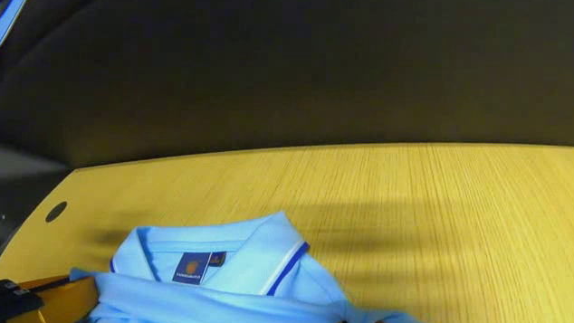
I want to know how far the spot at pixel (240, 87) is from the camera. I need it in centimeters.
Approximately 26.1 cm.

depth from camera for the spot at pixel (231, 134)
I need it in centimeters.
Around 31.5 cm.

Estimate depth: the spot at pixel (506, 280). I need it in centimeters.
That's 12.5 cm.

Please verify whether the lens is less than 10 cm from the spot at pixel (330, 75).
No.

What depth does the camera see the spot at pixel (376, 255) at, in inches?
I'd say 6.8 in.

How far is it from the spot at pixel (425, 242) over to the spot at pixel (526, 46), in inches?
The distance is about 7.8 in.

